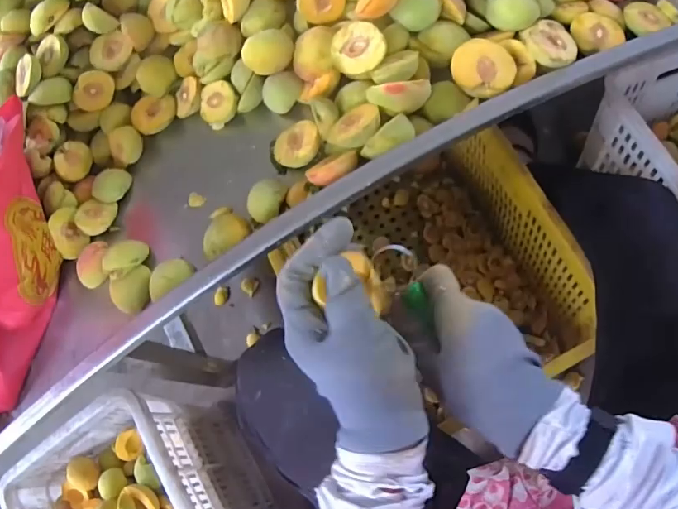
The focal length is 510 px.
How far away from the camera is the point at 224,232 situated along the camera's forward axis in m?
0.524

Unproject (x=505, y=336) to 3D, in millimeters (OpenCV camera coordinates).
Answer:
(112, 54, 329)

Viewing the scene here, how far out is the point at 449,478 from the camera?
0.356 meters

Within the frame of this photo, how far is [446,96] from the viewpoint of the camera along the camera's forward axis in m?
0.526

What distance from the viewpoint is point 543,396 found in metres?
0.306

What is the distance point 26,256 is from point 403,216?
2.161 ft

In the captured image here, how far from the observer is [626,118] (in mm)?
635

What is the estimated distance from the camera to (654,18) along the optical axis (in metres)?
0.516

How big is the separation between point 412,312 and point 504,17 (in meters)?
0.387

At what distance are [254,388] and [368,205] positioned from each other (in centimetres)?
52.5

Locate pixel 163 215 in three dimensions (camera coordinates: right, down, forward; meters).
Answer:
(-0.215, -0.054, 0.603)

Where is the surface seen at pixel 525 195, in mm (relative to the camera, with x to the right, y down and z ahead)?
(246, -86, 653)

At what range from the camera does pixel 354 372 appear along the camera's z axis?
29.9 cm

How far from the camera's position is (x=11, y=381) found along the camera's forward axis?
55.2 centimetres

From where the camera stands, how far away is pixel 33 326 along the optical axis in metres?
0.546

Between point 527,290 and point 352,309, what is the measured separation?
2.002 ft
